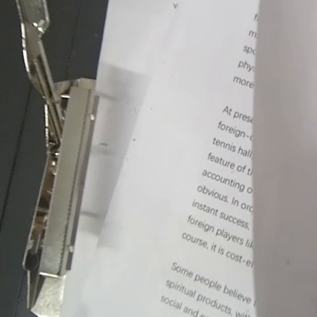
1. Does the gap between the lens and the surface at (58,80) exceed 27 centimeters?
No
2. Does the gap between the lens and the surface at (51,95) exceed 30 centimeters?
No
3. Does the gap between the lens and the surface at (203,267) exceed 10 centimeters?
Yes
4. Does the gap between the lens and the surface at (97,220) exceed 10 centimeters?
Yes
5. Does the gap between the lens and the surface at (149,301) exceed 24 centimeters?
No
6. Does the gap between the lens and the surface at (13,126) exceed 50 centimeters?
No
